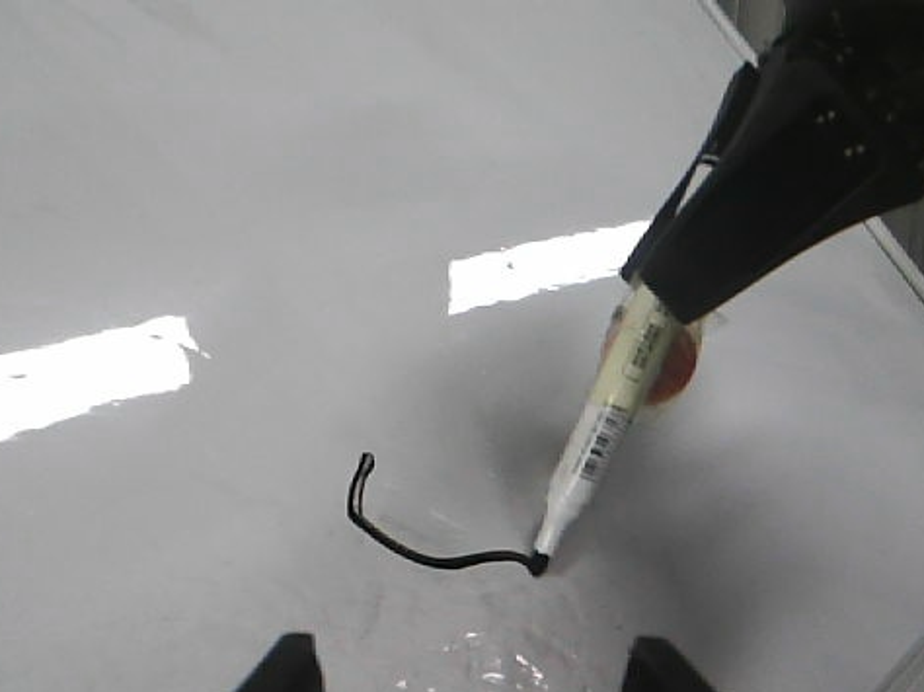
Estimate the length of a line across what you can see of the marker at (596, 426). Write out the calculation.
Actual size ≈ 8.6 cm
Opposite edges: (531, 557), (659, 301)
Size in the image = √((659 - 531)² + (557 - 301)²) = 286 px
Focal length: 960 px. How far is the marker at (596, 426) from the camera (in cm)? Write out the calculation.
Distance from the camera = focal length · actual size / size in the image = 960 · 8.6 / 286 = 28.9 cm
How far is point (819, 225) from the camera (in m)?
0.255
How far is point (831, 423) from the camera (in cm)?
46.3
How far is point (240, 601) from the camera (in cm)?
22.7
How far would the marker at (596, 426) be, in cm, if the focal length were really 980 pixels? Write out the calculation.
Distance from the camera = focal length · actual size / size in the image = 980 · 8.6 / 286 = 29.5 cm
